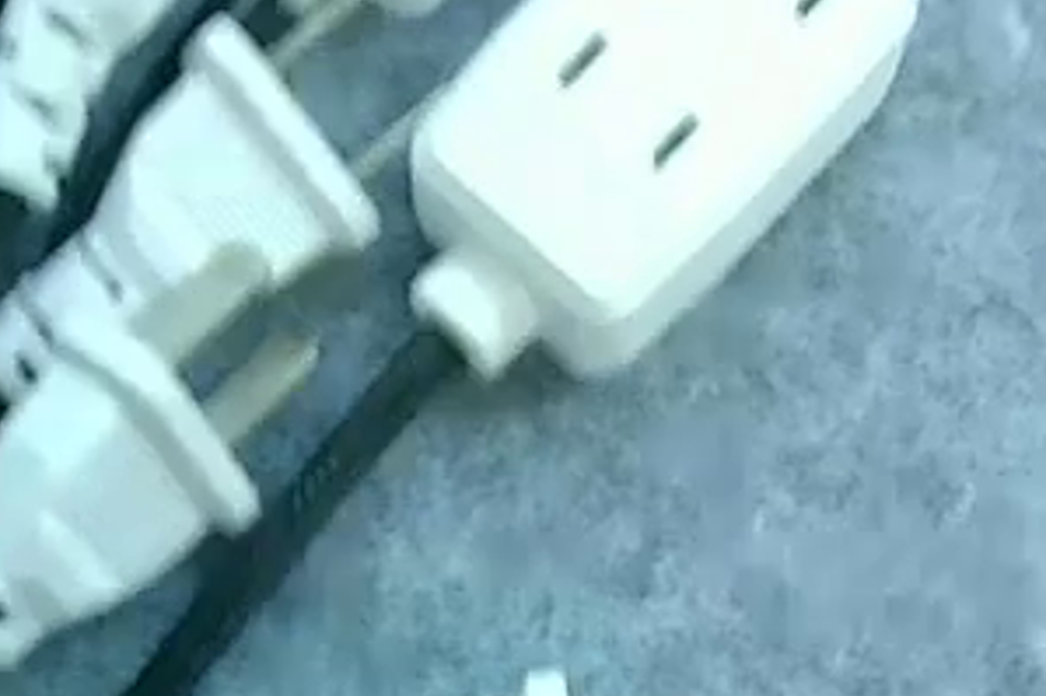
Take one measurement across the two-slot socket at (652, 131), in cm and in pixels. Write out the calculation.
Physical size ≈ 3.1 cm
Opposite edges: (522, 8), (761, 234)
Apparent size = sqrt((761 - 522)^2 + (234 - 8)^2) = 329 px
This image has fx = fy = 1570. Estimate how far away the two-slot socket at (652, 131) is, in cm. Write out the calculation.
Distance from the camera = focal length * physical size / apparent size = 1570 * 3.1 / 329 = 14.8 cm
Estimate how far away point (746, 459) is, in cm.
15.9
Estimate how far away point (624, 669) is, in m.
0.153
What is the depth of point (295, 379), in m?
0.156
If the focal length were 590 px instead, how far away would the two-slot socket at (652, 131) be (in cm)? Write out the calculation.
Distance from the camera = focal length * physical size / apparent size = 590 * 3.1 / 329 = 5.6 cm
